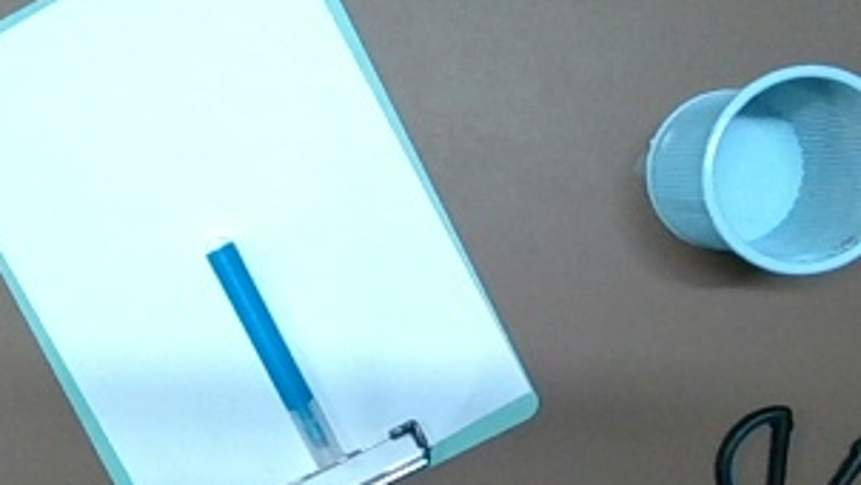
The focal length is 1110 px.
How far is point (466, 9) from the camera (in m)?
0.56
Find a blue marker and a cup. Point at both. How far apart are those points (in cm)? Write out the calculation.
Blue marker: at (292, 386), depth ~ 57.3 cm
Cup: at (779, 172), depth ~ 55.4 cm
Gap in the image plane ~ 26.9 cm
Depth gap = 57.3 - 55.4 = 1.9 cm
Total distance = sqrt(gap in the image plane**2 + depth gap**2) = sqrt(26.9**2 + 1.9**2) = 27.0 cm
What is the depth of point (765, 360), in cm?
57.8
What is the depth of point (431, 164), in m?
0.57
